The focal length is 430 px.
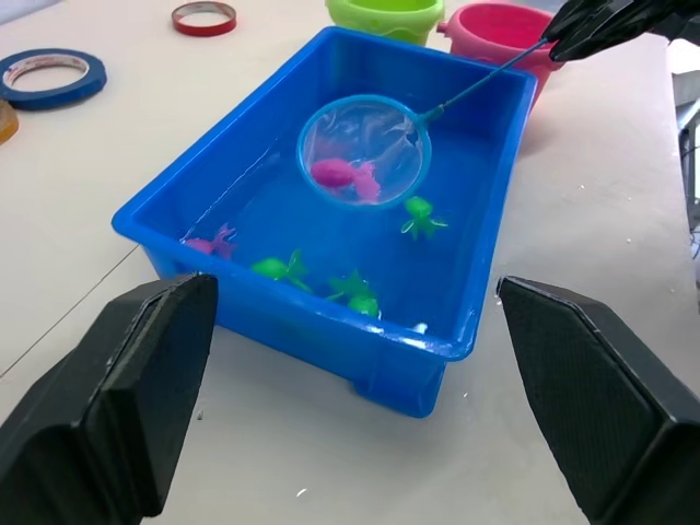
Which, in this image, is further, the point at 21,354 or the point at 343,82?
the point at 343,82

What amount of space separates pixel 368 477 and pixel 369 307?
0.092 meters

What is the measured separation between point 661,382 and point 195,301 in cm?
7.7

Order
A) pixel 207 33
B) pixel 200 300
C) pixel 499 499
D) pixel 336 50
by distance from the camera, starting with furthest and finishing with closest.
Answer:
pixel 207 33, pixel 336 50, pixel 499 499, pixel 200 300

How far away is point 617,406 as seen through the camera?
0.199ft

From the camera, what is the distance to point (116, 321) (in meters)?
0.067

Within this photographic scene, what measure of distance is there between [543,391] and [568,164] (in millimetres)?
393

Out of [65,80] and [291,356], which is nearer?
[291,356]

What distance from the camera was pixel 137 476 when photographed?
61mm

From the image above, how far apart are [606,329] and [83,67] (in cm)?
58.5

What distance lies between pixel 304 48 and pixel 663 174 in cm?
35.9

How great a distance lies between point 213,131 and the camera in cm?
27.5

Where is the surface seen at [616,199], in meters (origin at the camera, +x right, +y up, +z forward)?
(0.239, 0.056, 0.379)

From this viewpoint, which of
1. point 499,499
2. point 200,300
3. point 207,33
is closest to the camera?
point 200,300

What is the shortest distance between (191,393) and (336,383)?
0.579 ft

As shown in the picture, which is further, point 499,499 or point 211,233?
point 211,233

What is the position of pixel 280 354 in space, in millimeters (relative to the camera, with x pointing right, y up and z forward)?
(-41, -55, 255)

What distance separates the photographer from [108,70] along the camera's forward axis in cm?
49.7

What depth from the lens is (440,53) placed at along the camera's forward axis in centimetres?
37.4

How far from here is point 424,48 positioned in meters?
0.379

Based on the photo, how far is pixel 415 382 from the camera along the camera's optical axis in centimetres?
21.7

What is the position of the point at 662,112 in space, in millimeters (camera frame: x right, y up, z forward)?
(364, 174, 491)

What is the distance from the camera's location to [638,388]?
5.8 centimetres
